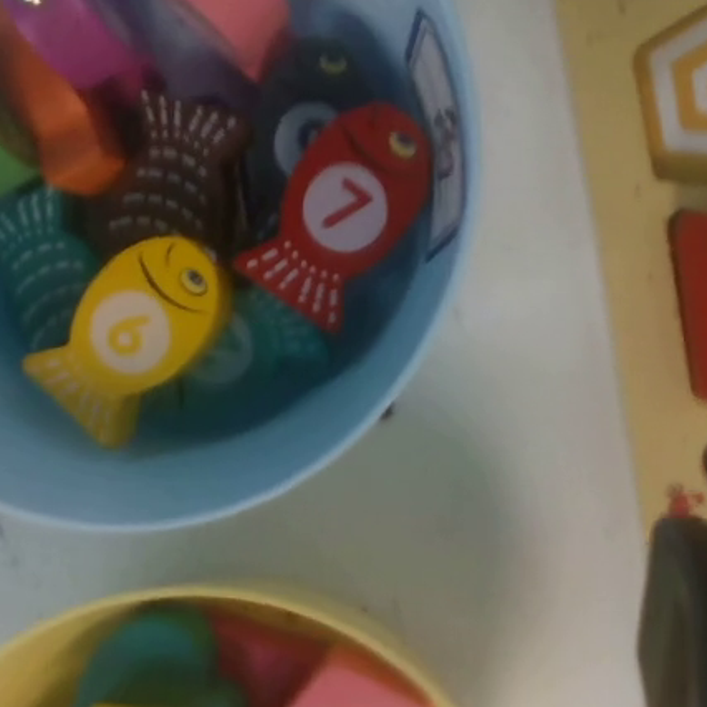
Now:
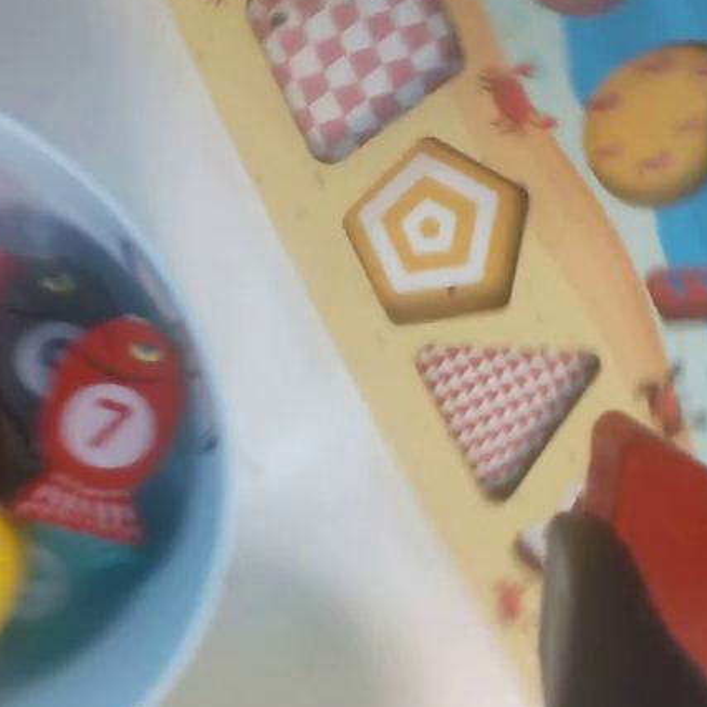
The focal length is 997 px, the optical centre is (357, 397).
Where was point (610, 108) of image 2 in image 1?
out of view
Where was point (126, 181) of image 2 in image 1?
out of view
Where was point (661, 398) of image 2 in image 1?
out of view
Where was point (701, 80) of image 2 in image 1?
out of view
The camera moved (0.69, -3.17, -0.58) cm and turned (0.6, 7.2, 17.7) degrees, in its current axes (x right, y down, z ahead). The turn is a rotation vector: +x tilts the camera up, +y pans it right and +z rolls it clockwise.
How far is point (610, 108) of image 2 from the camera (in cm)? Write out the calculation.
In image 1: out of view, so can't triangulate
Depth ≈ 21.0 cm
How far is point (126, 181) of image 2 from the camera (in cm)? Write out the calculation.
In image 1: out of view, so can't triangulate
Depth ≈ 20.6 cm
